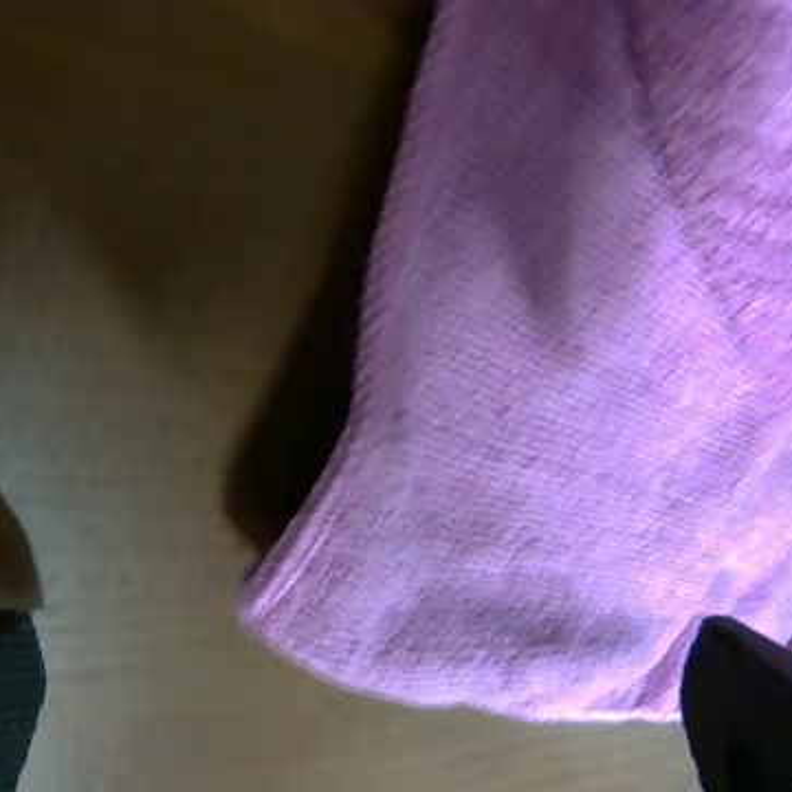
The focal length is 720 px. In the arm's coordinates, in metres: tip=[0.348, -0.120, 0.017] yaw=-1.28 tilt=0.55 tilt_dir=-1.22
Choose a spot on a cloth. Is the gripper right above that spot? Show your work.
Cloth: at (709, 317)
Spot straight below the gripper: (269, 553)
Error right in the picture: about 0.101 m
Error up in the picture: about 0.024 m
Picture right, in the arm's axes = (cos(yaw), sin(yaw)) = (cos(-1.28), sin(-1.28)) = (0.287, -0.958)
Picture up, in the arm's axes = (-sin(yaw), cos(yaw)) = (0.958, 0.287)
Move = error right * picture right + error up * picture up = 0.101 * (0.287, -0.958) + 0.024 * (0.958, 0.287) = (0.052, -0.090) m
New position = tip + move = (0.348, -0.120) + (0.052, -0.090) = (0.400, -0.210) m
Distance to move = sqrt(0.052^2 + (-0.090)^2) = 0.104 m
Lined up (within 0.02 m)? 0.104 >= 0.02, so no
